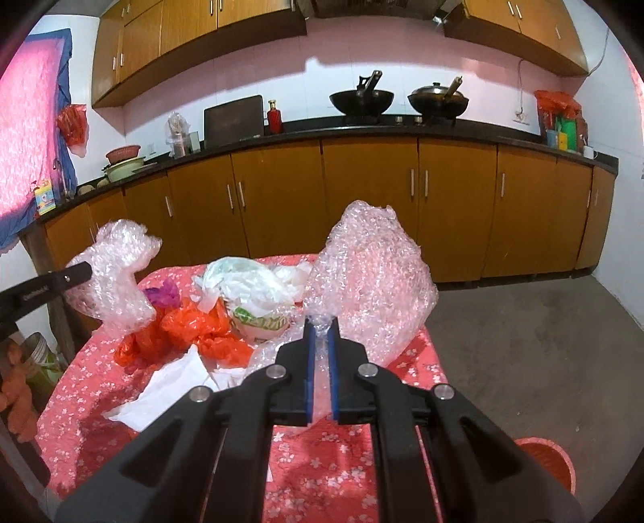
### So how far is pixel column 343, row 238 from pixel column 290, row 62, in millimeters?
1566 millimeters.

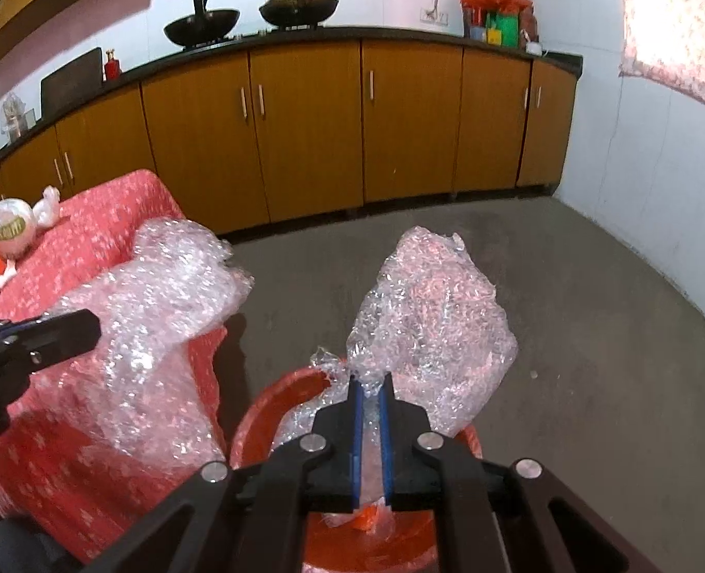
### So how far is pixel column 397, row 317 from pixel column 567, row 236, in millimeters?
1398 millimeters.

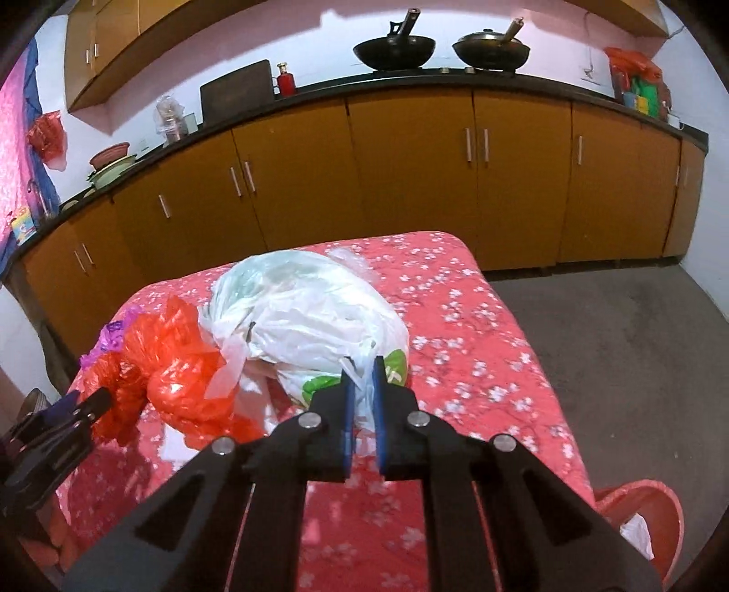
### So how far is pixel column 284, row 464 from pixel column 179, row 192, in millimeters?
1140 millimeters.

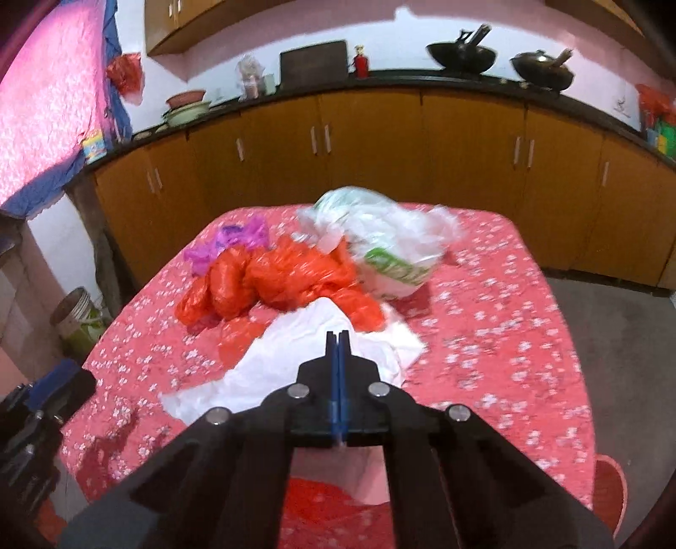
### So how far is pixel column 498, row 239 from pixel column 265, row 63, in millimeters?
1674 millimeters.

